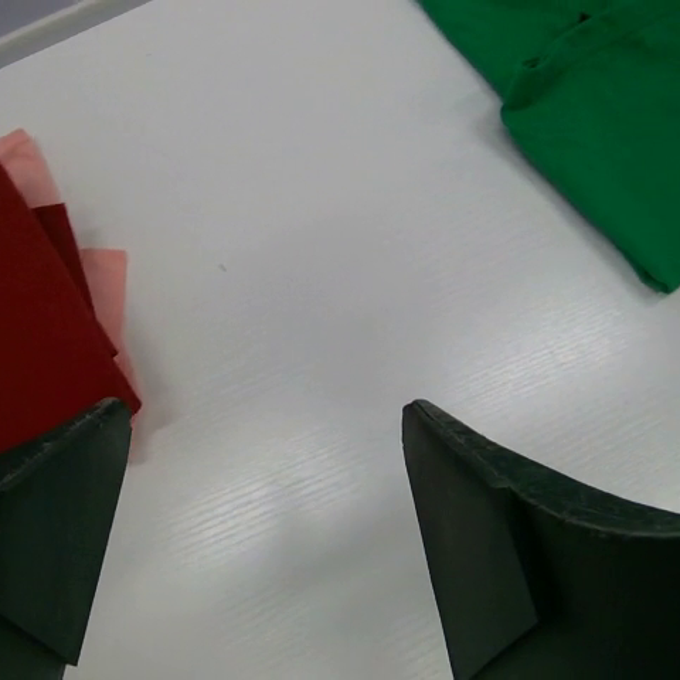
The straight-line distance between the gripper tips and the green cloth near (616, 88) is thirty-seven centimetres.
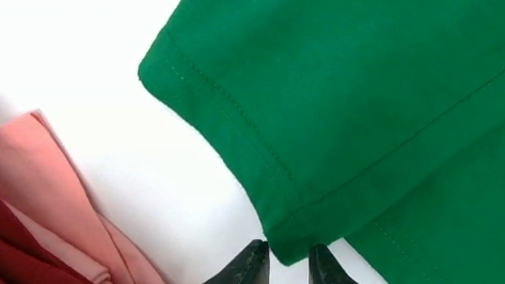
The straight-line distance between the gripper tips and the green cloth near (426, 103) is seven centimetres.
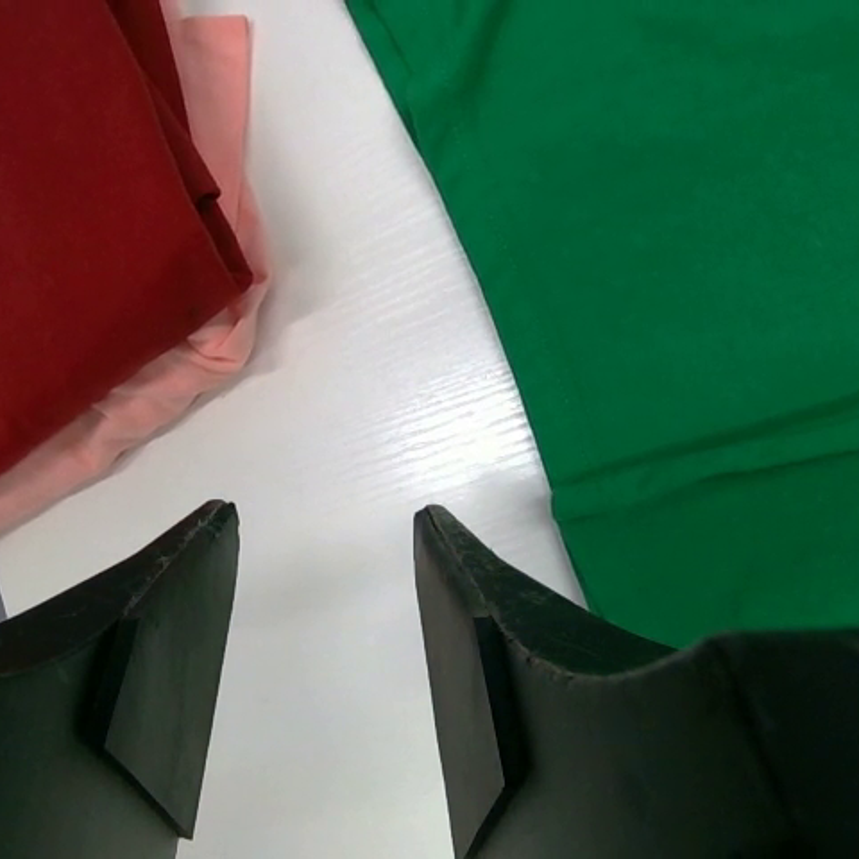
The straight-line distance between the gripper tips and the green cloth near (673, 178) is seventeen centimetres.
